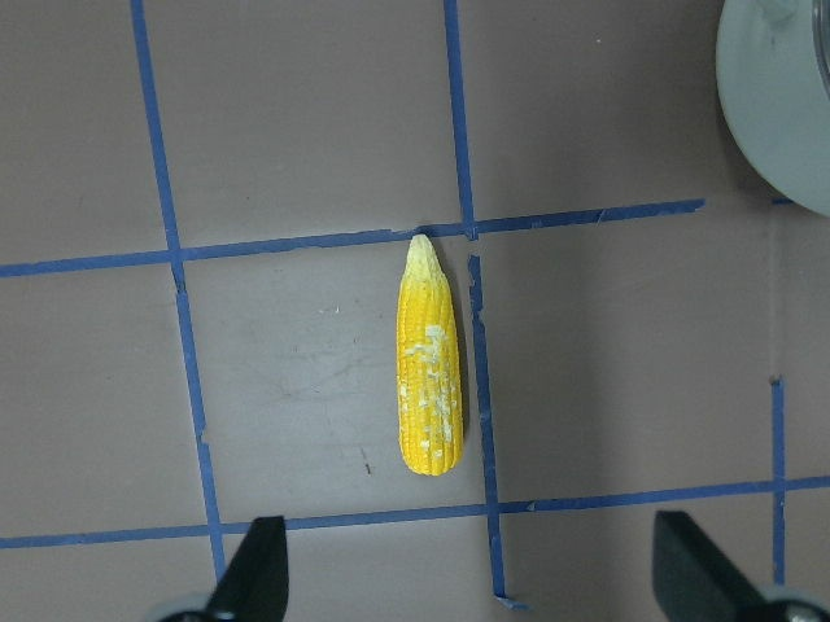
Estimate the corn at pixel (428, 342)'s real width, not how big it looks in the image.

44 millimetres.

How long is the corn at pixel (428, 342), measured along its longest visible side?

179 millimetres.

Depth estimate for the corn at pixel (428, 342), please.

435 millimetres.

